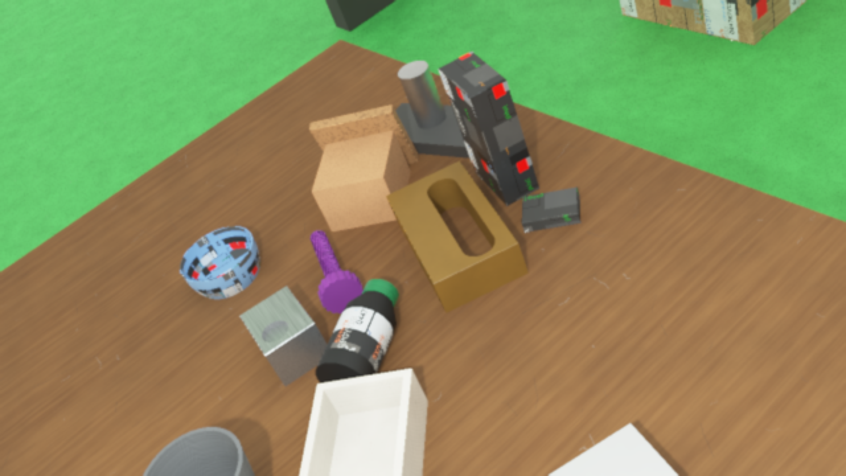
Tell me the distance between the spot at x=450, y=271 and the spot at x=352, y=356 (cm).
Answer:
10.9
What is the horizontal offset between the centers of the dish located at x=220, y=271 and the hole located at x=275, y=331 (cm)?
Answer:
16.1
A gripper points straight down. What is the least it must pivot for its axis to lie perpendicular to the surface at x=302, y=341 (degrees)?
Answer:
89
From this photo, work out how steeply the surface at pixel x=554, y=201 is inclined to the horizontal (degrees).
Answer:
0
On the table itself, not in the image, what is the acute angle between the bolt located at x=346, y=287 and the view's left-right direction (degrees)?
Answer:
71
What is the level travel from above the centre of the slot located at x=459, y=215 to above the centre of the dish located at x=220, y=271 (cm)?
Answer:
24.9
